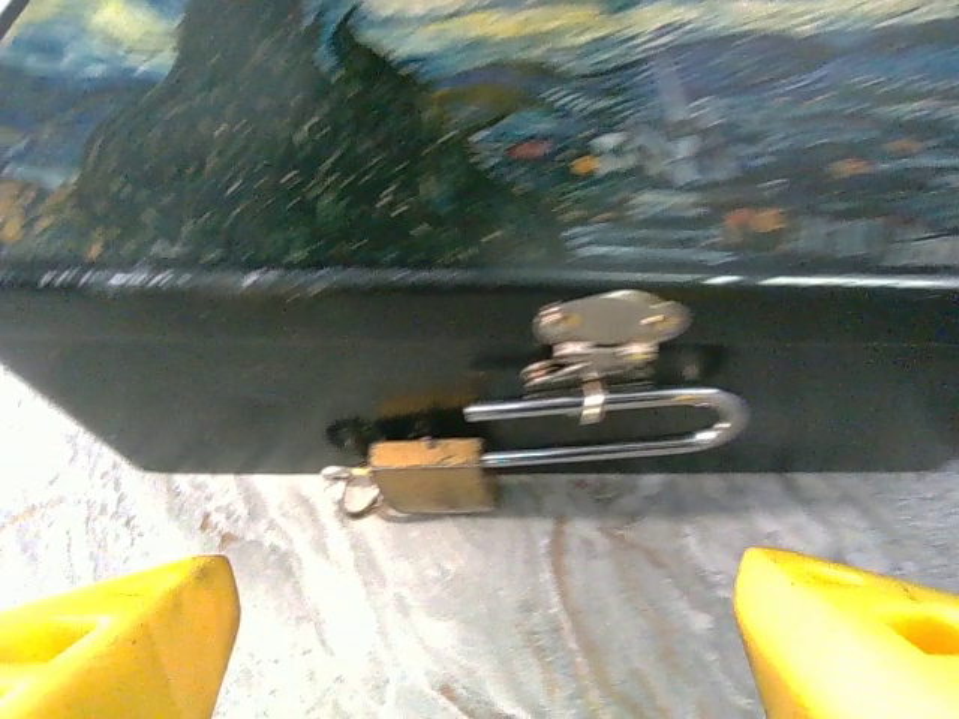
Would you say the brass padlock at (430, 474) or the small silvery key at (351, 487) is closer to the gripper's fingertips?

brass padlock

How does the small silvery key at (351, 487) compare with the painted box at (495, 135) in distance from the camera? Answer farther or closer.

farther

Direction check: does moving the small silvery key at (351, 487) to the painted box at (495, 135) mean going left or right in the image?

right

